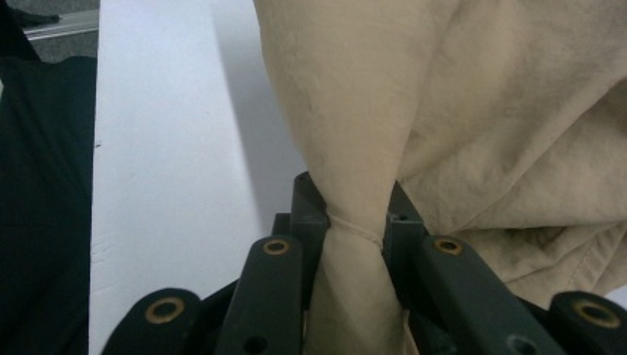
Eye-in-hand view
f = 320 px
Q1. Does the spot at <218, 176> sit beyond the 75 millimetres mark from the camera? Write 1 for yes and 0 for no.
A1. 1

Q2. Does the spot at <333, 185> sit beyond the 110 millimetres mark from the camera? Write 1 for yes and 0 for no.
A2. 0

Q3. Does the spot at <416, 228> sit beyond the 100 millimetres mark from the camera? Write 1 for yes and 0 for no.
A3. 0

